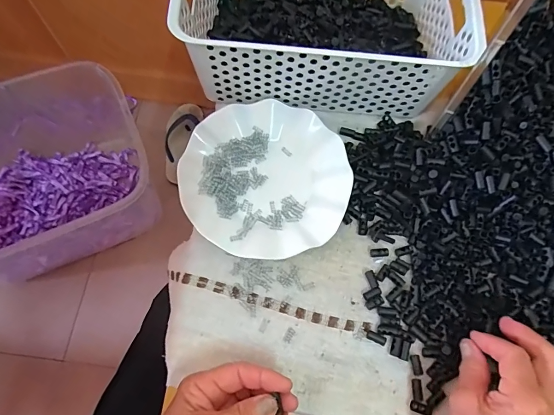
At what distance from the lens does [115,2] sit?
853 mm

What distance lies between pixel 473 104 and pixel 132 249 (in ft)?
2.527

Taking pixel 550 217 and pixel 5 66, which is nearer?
pixel 550 217

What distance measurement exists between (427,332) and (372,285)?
0.227 ft

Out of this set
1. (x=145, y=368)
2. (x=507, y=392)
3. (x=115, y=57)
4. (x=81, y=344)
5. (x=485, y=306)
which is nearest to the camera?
(x=507, y=392)

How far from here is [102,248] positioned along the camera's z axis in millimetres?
831

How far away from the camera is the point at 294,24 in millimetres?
388

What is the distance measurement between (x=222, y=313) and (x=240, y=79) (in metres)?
0.250

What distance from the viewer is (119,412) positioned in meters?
0.407

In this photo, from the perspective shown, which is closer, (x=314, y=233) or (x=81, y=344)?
(x=314, y=233)

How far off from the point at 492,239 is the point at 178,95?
0.876m

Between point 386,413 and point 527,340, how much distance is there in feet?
0.462

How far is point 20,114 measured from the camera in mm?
904

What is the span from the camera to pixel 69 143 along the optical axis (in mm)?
1080

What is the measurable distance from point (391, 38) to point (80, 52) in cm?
74.0

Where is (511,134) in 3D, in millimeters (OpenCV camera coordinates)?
(235, -73, 362)

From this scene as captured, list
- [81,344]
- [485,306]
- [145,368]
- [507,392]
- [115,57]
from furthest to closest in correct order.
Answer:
[115,57] → [81,344] → [145,368] → [485,306] → [507,392]

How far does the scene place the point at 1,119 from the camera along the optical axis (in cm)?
88.3

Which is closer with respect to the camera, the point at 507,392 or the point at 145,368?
the point at 507,392

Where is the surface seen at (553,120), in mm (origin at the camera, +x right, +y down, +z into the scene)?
(279, -88, 365)

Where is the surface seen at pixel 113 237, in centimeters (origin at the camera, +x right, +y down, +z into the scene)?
(-37.7, 6.9, 83.6)

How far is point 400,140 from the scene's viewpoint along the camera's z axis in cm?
40.0

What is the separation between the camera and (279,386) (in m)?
0.302
